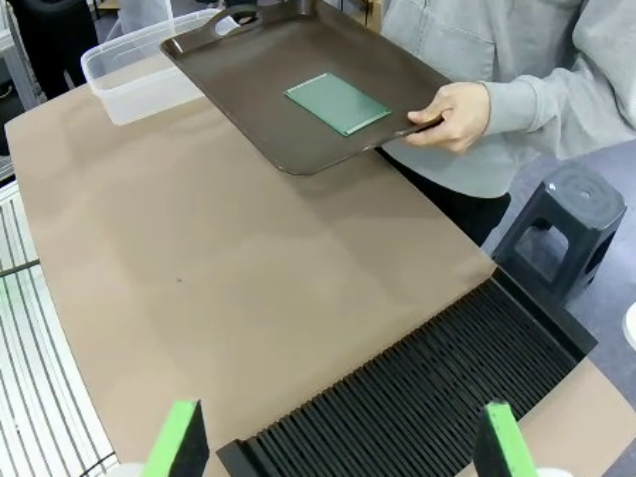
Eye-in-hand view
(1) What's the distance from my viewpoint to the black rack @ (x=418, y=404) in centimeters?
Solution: 58.7 centimetres
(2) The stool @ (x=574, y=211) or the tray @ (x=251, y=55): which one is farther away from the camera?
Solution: the stool
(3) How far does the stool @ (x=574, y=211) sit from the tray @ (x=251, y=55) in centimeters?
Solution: 112.1 centimetres
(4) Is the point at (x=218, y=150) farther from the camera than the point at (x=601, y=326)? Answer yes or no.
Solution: no
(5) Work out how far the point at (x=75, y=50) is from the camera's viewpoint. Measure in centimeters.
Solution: 171.9 centimetres
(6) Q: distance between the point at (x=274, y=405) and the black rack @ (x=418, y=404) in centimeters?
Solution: 17.9 centimetres
